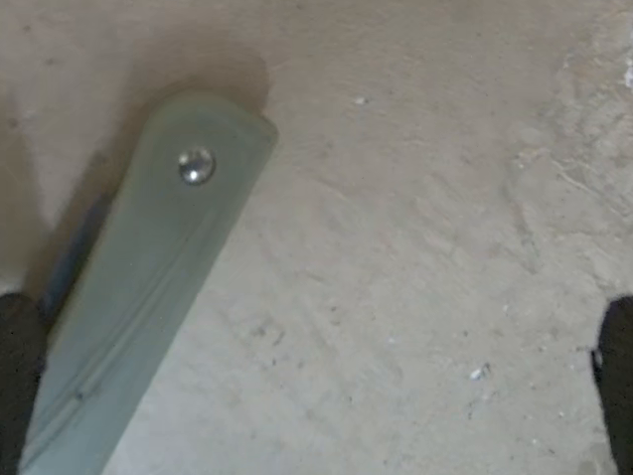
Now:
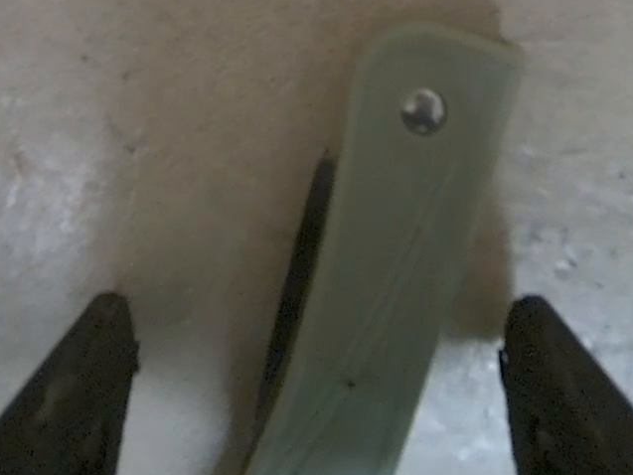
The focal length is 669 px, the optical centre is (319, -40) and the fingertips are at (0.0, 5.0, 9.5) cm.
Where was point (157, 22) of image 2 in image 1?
[102, 35]
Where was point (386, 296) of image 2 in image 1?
[130, 318]
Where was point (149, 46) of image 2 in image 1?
[83, 49]
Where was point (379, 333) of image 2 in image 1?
[115, 352]
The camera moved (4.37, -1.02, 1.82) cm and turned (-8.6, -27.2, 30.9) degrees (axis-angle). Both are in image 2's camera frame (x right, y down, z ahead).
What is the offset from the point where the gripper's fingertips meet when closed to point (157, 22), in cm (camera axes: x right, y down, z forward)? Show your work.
Same point in image 1: (102, 35)
Lens distortion: small
With the camera's turn undone = (102, 35) rotated by (8.6, 27.2, -30.9) degrees = (454, -50)
Parallax in x = 454 − 157 = 297 px
Pixels from centre = 454 − 319 = 135 px
Depth = (focal length × move right − pixels from centre × move ahead) ÷ parallax = (669 × 4.37 − 135 × 1.82) ÷ 297 = (2923.53 − 245.7) ÷ 297 = 2677.83 ÷ 297 = 9.0 cm
Right of the camera = (x − centre x) × depth ÷ focal length = (157 − 319) × 9.0 ÷ 669 = -2.2 cm
Down from the camera = (y − centre y) × depth ÷ focal length = (22 − (-40)) × 9.0 ÷ 669 = 0.8 cm
Offset = (right, down, depth) − fingertips = (-2.2, 0.8, 9.0) − (0.0, 5.0, 9.5) = (-2.2, -4.2, -0.5) cm
If I closed now, would that point be between the fingertips? no
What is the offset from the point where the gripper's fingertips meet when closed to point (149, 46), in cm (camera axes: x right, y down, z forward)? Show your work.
Same point in image 1: (83, 49)
Lens distortion: small
With the camera's turn undone = (83, 49) rotated by (8.6, 27.2, -30.9) degrees = (446, -30)
Parallax in x = 446 − 149 = 297 px
Pixels from centre = 446 − 319 = 127 px
Depth = (focal length × move right − pixels from centre × move ahead) ÷ parallax = (669 × 4.37 − 127 × 1.82) ÷ 297 = (2923.53 − 231.14) ÷ 297 = 2692.39 ÷ 297 = 9.1 cm
Right of the camera = (x − centre x) × depth ÷ focal length = (149 − 319) × 9.1 ÷ 669 = -2.3 cm
Down from the camera = (y − centre y) × depth ÷ focal length = (46 − (-40)) × 9.1 ÷ 669 = 1.2 cm
Offset = (right, down, depth) − fingertips = (-2.3, 1.2, 9.1) − (0.0, 5.0, 9.5) = (-2.3, -3.8, -0.4) cm
If I closed now, would that point be between the fingertips? no
